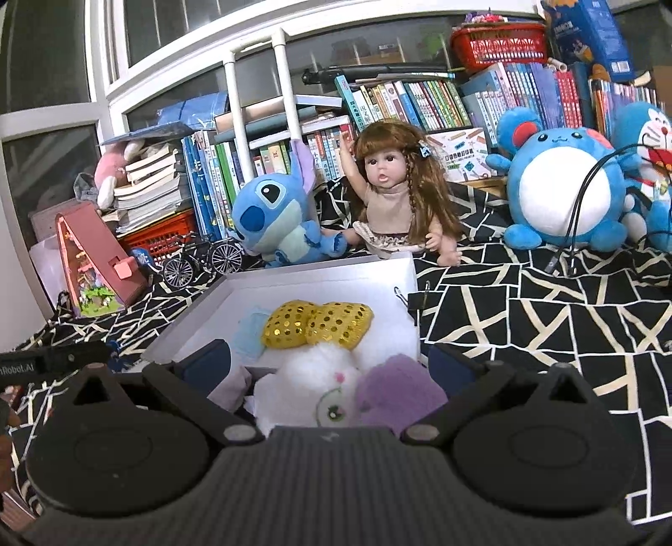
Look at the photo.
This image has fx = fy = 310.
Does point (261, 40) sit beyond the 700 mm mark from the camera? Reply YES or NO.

NO.

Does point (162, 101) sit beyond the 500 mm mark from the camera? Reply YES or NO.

YES.

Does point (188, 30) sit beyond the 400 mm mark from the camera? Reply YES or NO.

YES.

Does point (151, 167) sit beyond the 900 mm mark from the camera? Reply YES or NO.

NO.

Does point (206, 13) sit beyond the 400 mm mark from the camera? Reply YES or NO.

YES.

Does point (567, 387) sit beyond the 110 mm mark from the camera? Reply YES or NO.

NO.

